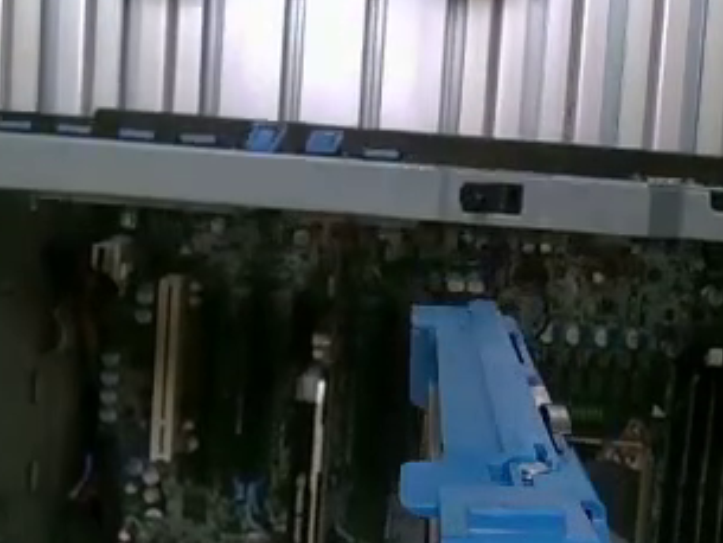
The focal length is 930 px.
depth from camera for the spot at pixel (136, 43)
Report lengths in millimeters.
455
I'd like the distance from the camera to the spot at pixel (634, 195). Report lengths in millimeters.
285
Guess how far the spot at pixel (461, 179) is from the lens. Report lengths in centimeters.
28.7
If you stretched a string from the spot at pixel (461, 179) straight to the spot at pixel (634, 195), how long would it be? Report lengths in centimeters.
5.5
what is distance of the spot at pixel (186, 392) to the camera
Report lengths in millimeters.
448
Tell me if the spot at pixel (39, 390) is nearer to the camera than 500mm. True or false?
True
